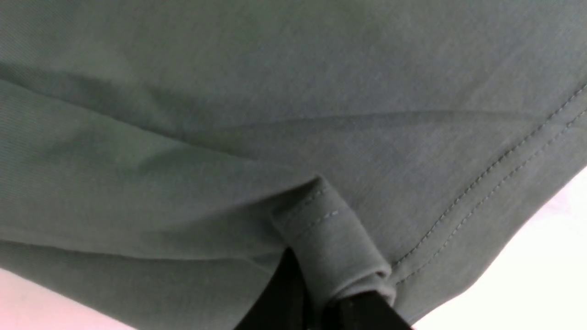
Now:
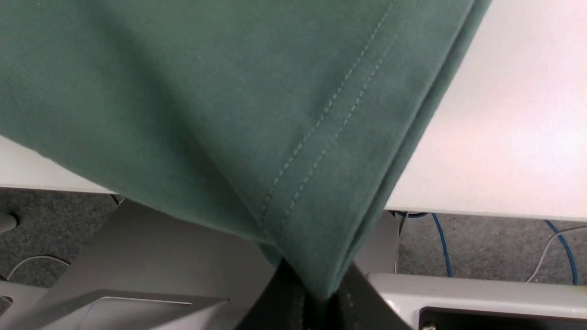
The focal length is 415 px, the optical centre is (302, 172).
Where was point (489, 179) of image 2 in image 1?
out of view
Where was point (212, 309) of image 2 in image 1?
out of view
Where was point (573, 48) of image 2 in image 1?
out of view
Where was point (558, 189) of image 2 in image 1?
out of view
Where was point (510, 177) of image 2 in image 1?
out of view
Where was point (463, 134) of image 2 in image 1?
out of view
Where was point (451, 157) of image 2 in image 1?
out of view
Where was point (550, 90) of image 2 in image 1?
out of view
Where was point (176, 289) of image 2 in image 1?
out of view
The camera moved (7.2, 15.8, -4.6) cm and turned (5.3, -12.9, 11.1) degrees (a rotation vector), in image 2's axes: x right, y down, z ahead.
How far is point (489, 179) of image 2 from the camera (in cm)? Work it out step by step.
Same point in image 1: out of view, so can't triangulate
Estimated depth ≈ 20.0 cm
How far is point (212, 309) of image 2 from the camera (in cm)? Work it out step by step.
Same point in image 1: out of view, so can't triangulate
Estimated depth ≈ 44.5 cm
